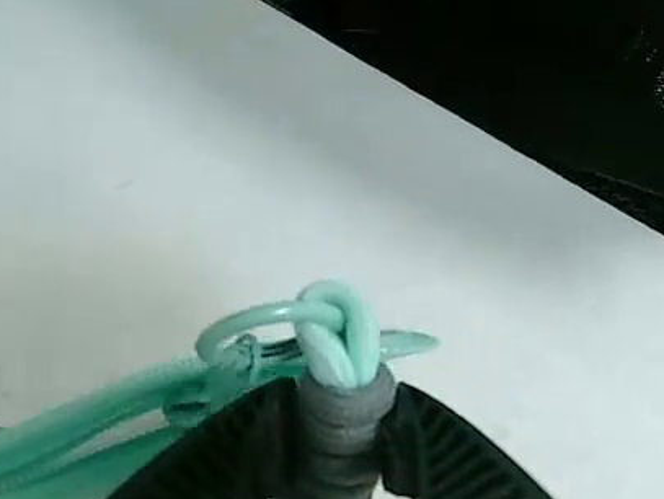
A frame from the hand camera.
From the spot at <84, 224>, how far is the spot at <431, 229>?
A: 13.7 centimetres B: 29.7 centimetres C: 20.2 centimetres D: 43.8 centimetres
C

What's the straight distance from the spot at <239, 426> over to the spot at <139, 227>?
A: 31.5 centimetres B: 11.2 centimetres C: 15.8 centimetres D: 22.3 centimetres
A

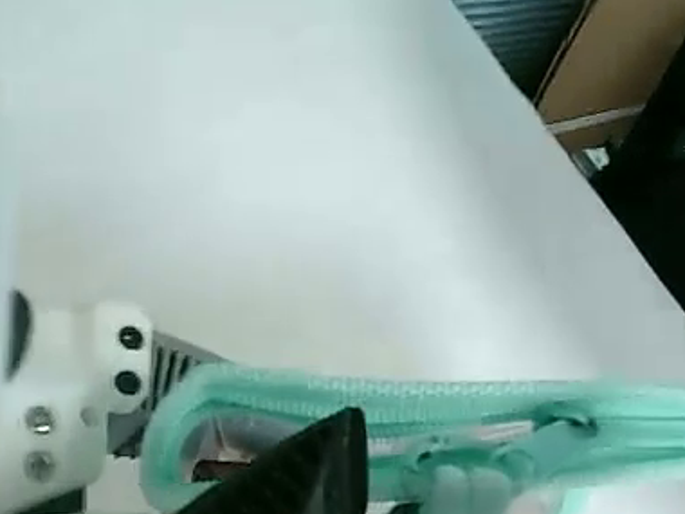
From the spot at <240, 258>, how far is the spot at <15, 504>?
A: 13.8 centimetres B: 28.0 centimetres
B

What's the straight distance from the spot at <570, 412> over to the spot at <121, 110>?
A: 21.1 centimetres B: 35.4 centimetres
B

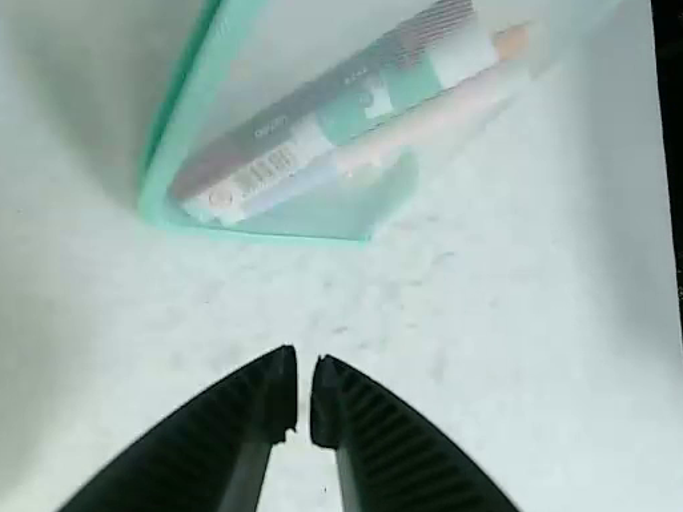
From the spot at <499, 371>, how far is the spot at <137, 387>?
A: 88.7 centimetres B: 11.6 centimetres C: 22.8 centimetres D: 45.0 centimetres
C

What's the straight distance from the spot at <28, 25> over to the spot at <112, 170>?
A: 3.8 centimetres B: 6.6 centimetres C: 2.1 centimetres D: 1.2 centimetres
B

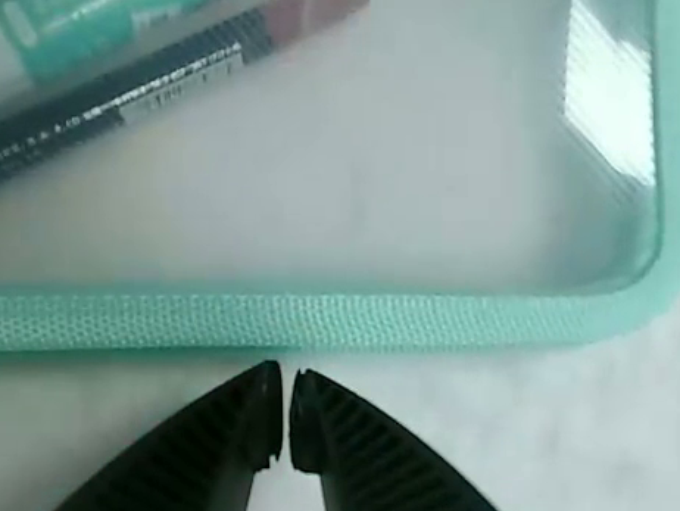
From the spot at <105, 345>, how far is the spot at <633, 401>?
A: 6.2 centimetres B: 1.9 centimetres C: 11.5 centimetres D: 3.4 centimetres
C

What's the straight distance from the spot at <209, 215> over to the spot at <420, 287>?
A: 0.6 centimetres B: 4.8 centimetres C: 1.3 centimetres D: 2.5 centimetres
B

